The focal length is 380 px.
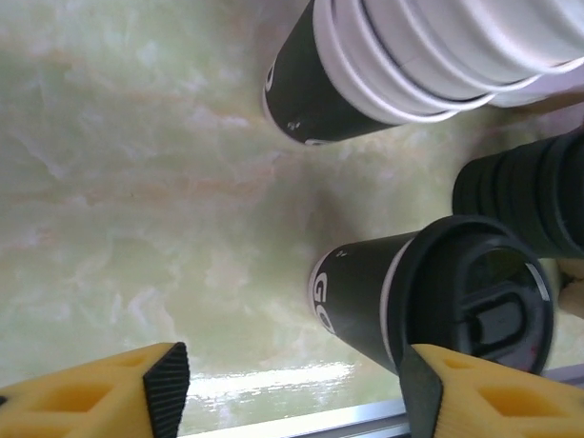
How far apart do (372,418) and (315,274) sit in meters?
0.118

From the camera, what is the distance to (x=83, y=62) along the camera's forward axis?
20.6 cm

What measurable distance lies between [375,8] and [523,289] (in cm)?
13.0

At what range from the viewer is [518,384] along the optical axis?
7.0cm

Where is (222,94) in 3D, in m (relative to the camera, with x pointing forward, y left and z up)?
(0.238, 0.044, 0.079)

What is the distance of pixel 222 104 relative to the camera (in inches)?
9.34

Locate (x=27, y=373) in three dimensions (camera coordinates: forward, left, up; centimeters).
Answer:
(18.6, 13.4, -7.8)

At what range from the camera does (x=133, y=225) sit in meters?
0.211

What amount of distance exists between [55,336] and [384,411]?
223 millimetres

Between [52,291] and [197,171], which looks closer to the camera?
[52,291]

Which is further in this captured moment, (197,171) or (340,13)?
(197,171)

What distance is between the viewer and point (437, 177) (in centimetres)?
31.0

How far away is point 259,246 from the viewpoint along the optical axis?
242mm

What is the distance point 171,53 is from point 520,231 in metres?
0.263

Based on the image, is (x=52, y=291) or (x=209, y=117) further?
(x=209, y=117)

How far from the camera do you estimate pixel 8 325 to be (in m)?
0.184

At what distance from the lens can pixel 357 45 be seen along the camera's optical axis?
13.8 centimetres

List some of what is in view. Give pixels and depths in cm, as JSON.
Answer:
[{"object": "coffee cup", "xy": [404, 298], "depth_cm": 15.3}]
